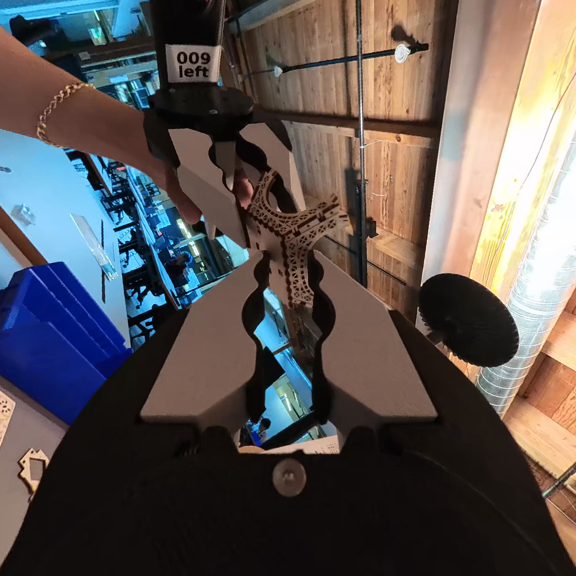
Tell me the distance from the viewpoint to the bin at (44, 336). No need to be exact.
Around 43cm.
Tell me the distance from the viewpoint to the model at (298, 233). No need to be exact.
Around 13cm.
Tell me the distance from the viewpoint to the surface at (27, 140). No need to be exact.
Around 100cm.
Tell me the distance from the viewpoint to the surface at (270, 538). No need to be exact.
Around 4cm.
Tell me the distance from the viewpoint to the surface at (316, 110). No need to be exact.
Around 374cm.
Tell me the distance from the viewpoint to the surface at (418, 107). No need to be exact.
Around 249cm.
